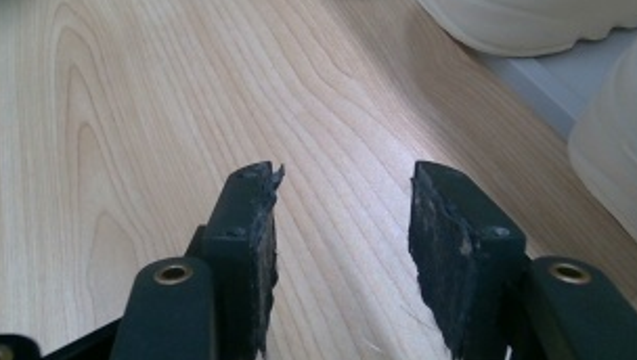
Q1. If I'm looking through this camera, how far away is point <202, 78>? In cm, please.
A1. It's about 23.3 centimetres away.

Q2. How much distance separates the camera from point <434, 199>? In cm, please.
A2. About 9.4 centimetres.

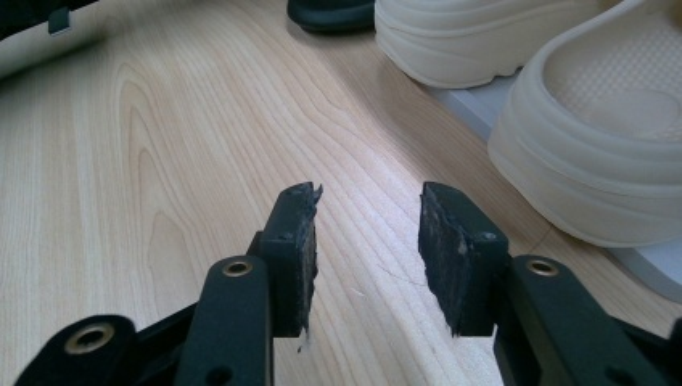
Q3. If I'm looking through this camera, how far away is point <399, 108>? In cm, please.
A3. It's about 22.2 centimetres away.

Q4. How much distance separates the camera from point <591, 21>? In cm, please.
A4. About 14.2 centimetres.

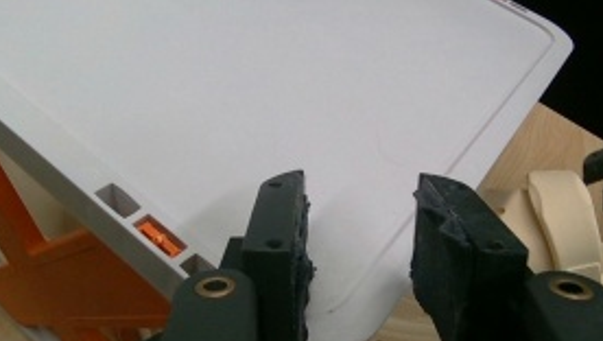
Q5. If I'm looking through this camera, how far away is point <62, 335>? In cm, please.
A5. It's about 18.6 centimetres away.

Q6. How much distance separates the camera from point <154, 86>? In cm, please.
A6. About 14.0 centimetres.

